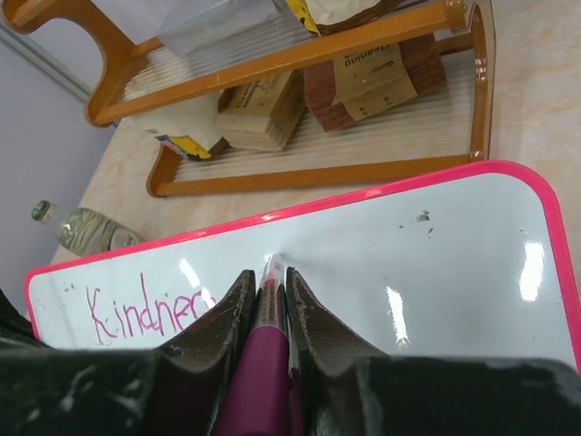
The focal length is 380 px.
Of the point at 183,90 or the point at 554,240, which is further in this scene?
the point at 183,90

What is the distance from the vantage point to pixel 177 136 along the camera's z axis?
1.781ft

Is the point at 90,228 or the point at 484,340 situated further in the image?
the point at 90,228

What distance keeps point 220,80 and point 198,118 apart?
0.14 meters

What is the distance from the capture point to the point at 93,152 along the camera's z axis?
87.7 centimetres

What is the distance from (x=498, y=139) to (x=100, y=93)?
514mm

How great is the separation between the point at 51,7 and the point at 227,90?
22.5 cm

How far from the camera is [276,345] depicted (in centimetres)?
8.7

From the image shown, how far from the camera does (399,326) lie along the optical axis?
192mm

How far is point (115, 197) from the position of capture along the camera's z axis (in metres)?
0.73

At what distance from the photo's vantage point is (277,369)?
0.247 ft

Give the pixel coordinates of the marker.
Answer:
(258, 379)

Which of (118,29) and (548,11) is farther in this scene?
(118,29)

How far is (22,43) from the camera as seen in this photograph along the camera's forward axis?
2.435ft

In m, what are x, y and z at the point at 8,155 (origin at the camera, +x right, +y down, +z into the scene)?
(-0.555, -0.122, 0.732)

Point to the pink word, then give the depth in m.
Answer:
[142,313], 0.283 m

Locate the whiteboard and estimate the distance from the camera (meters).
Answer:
[380, 253], 0.193 meters

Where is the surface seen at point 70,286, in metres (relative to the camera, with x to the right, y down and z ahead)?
(-0.191, 0.060, 0.322)

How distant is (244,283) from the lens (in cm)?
12.7

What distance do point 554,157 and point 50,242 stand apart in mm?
874
